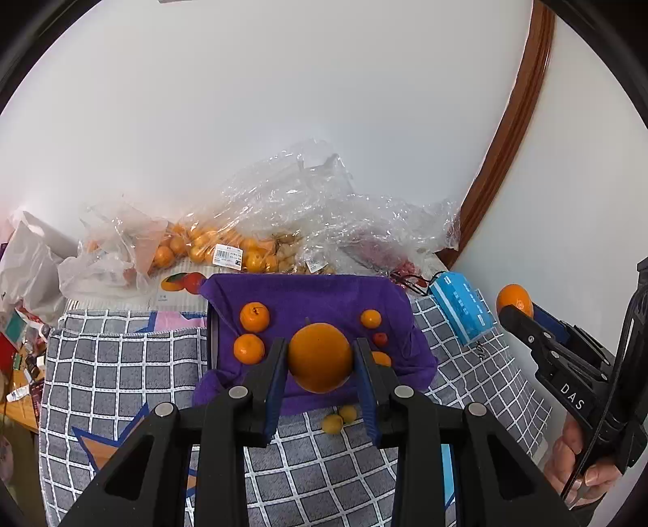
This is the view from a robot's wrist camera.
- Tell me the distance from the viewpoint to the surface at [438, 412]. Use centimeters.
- 6.6 centimeters
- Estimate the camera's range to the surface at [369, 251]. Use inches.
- 17.6 inches
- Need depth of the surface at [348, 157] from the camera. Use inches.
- 17.9 inches
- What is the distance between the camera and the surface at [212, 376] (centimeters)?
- 25.2 centimeters
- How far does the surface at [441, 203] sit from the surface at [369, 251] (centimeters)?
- 26.4 centimeters
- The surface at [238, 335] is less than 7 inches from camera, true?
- no
